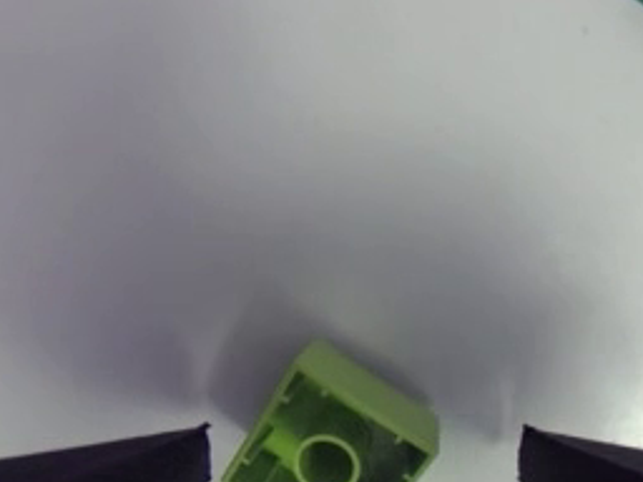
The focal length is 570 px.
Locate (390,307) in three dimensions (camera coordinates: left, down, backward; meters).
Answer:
(-0.015, 0.014, -0.120)

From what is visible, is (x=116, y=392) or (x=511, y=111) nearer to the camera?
(x=511, y=111)

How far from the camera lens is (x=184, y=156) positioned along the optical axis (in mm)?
128

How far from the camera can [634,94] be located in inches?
4.21

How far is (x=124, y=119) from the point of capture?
130mm

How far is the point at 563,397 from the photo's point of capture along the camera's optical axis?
0.114m

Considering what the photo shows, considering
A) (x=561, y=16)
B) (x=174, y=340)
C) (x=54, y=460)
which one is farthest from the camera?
(x=174, y=340)

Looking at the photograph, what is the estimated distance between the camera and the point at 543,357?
4.49 inches

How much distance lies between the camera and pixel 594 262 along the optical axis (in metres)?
0.111

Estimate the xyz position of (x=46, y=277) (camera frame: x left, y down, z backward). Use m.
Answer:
(0.072, 0.008, -0.138)

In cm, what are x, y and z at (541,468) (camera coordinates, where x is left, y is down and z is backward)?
(-4.0, 4.1, -9.3)

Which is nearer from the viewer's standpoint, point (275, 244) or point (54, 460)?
point (54, 460)

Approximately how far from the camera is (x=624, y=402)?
111mm

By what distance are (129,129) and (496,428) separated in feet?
0.359

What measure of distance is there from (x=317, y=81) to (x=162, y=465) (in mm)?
83

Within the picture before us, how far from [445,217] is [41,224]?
0.101m

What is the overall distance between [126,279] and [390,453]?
0.241 ft

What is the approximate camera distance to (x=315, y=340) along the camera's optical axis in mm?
123

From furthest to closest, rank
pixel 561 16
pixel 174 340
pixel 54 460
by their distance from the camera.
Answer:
pixel 174 340
pixel 561 16
pixel 54 460

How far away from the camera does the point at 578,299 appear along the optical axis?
112mm

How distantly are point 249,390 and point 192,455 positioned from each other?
2.6 cm

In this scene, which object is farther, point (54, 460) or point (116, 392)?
point (116, 392)
